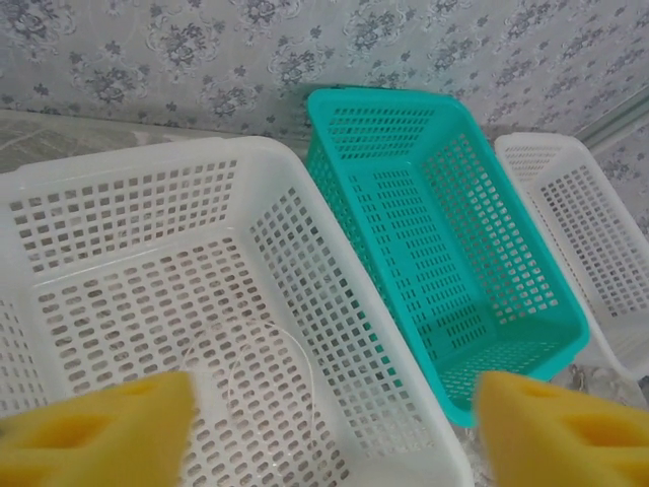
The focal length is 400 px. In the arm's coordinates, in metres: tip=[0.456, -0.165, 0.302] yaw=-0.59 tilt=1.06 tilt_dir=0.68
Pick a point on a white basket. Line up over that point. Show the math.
White basket: at (140, 249)
Spot straight below the gripper: (172, 452)
Offset right in the image ≈ -0.059 m
Offset up in the image ≈ 0.159 m
Image right, in the arm's axes = (cos(yaw), sin(yaw)) = (cos(-0.59), sin(-0.59)) = (0.831, -0.556)
Image up, in the arm's axes = (-sin(yaw), cos(yaw)) = (0.556, 0.831)
Move = offset right × image right + offset up × image up = -0.059 × (0.831, -0.556) + 0.159 × (0.556, 0.831) = (0.039, 0.165) m
New position = tip + move = (0.456, -0.165) + (0.039, 0.165) = (0.495, 0.000) m
Distance to move = √(0.039² + 0.165²) = 0.170 m
Already lined up (within 0.02 m)? 0.170 ≥ 0.02, so no
